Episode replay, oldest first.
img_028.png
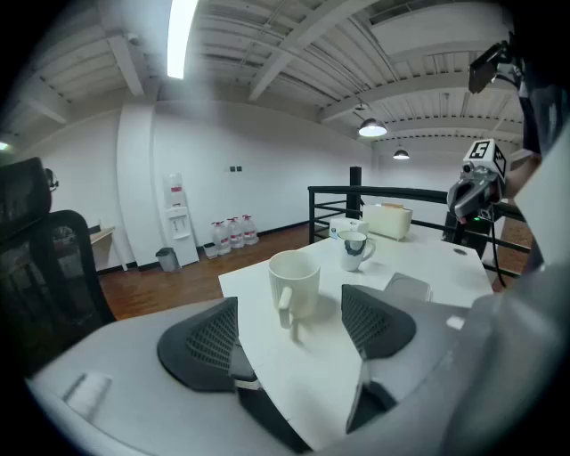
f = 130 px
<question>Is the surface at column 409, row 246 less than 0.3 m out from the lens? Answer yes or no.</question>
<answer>no</answer>
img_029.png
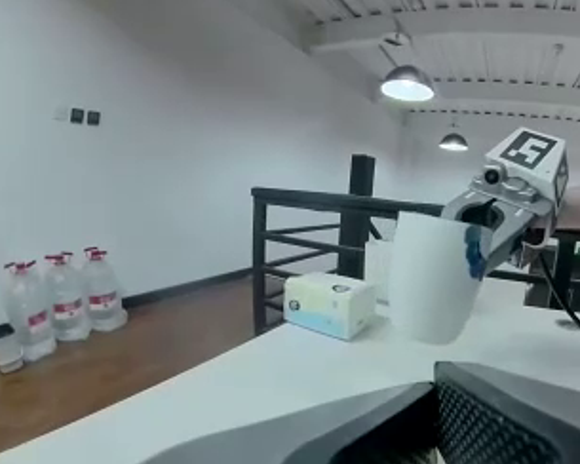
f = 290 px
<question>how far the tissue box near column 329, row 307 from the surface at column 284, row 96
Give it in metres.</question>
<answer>2.59 m</answer>
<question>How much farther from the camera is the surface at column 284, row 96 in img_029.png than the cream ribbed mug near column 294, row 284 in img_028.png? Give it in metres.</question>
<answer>2.46 m</answer>
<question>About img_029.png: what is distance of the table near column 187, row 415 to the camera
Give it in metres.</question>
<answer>0.29 m</answer>
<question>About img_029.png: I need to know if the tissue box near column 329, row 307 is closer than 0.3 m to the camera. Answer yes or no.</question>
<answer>no</answer>
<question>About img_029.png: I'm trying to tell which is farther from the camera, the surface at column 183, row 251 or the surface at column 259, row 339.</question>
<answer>the surface at column 183, row 251</answer>
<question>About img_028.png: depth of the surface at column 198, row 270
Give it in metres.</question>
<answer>1.45 m</answer>
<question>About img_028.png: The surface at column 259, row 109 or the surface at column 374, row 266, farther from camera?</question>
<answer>the surface at column 259, row 109</answer>
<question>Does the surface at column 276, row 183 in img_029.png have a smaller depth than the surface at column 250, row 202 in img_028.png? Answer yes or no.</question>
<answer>no</answer>
